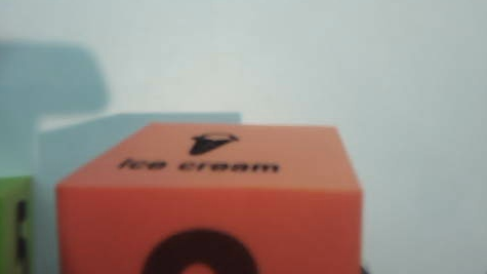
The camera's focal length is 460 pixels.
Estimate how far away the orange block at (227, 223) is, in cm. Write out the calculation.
Physical size ≈ 4.8 cm
Edge pixels: (59, 223), (360, 223)
Apparent size = 360 − 59 = 301 px
Depth = focal length × physical size ÷ apparent size = 460 × 4.8 ÷ 301 = 7.3 cm
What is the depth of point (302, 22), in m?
0.196
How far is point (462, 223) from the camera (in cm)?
21.3
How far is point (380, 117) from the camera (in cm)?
20.4
